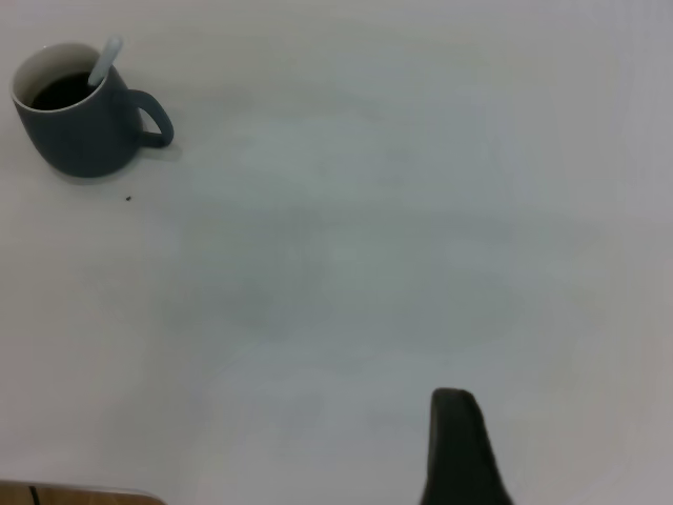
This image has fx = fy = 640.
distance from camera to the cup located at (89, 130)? 53.9 cm
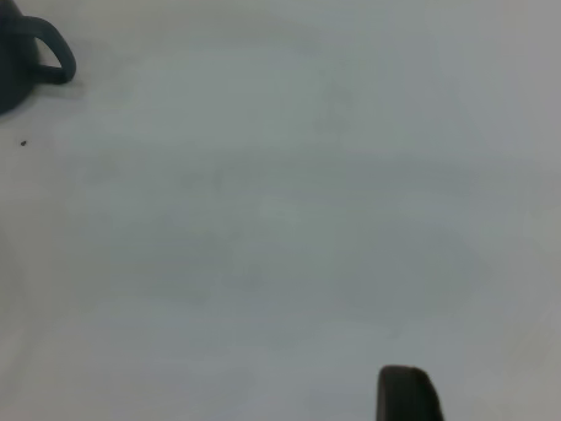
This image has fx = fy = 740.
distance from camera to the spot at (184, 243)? 52.2 cm
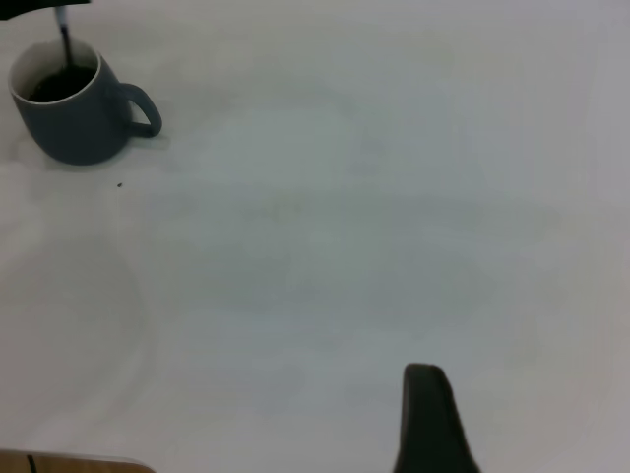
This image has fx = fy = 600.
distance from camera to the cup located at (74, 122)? 53.5 cm
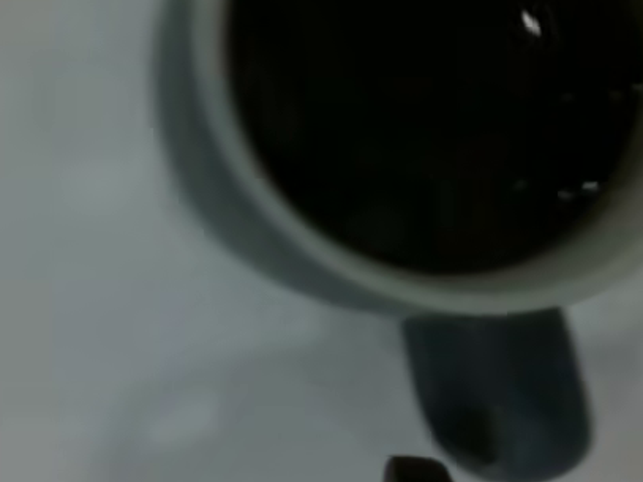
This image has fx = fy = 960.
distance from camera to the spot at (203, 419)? 22.5 cm
